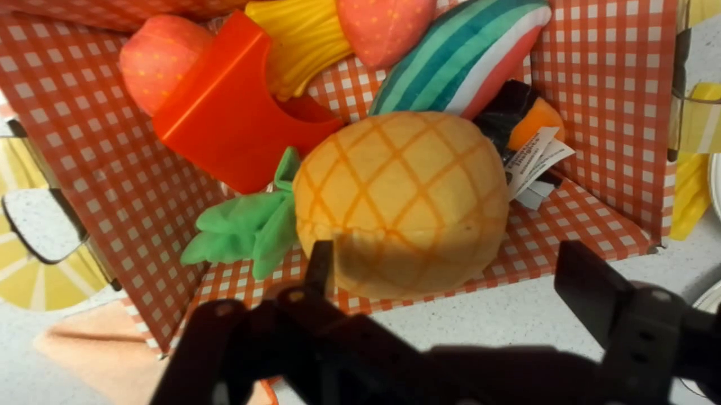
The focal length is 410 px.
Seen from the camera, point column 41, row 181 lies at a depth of 0.164 m.
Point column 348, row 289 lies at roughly 0.175 m from the camera.
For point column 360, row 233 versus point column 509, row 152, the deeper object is point column 509, row 152.
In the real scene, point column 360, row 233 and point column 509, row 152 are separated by 0.102 m, point to point.
